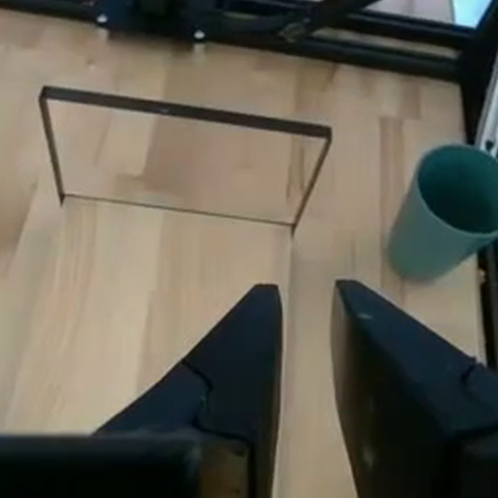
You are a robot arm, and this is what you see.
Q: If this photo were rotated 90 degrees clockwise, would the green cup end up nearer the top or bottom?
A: bottom
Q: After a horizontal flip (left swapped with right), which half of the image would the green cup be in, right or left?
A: left
